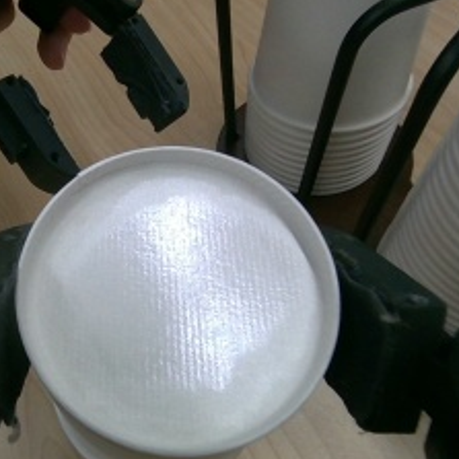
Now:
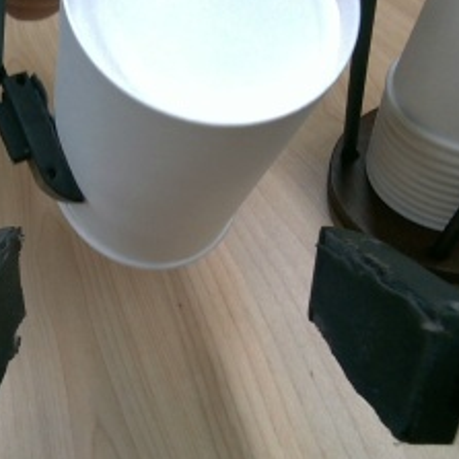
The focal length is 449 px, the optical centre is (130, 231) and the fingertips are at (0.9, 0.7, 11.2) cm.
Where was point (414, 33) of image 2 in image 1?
[260, 40]
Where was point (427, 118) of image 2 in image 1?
[278, 105]
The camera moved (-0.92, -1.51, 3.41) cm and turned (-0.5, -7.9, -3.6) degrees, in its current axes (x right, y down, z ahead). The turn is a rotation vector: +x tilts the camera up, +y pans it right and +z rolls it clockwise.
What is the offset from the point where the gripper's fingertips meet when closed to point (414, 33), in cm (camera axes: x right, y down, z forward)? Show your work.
In image 1: (260, 40)
Lens distortion: small
With the camera's turn undone = (260, 40) rotated by (0.5, 7.9, 3.6) degrees = (344, 36)
Disparity in x = 344 - 414 = -70 px
Pixels from centre = 344 - 130 = 214 px
Depth = (focal length · move right - pixels from centre · move ahead) / disparity = (449 · (-0.92) - 214 · 3.41) / (-70) = (-413.08 - 729.74) / (-70) = -1142.82 / (-70) = 16.3 cm
Right of the camera = (x - centre x) · depth / focal length = (414 - 130) · 16.3 / 449 = 10.3 cm
Down from the camera = (y - centre y) · depth / focal length = (33 - 231) · 16.3 / 449 = -7.2 cm
Offset = (right, down, depth) - fingertips = (10.3, -7.2, 16.3) - (0.9, 0.7, 11.2) = (9.4, -7.9, 5.1) cm
Is that point where the fingertips would close? no
